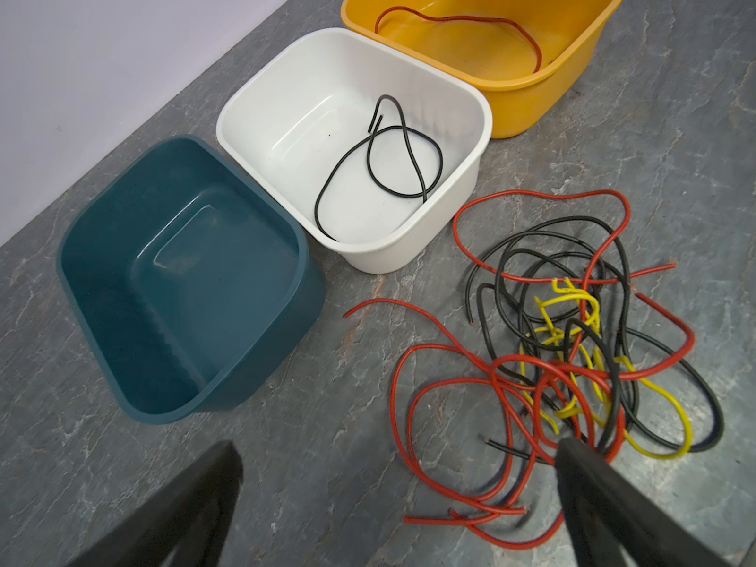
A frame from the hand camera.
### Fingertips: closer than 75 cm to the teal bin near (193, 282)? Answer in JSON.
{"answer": true}

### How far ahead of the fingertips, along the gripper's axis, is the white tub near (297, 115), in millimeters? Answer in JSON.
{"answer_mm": 342}

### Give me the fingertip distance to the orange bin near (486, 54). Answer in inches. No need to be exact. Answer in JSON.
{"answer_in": 15}

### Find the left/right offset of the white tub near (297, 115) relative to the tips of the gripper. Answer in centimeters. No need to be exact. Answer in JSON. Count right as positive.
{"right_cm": -10}

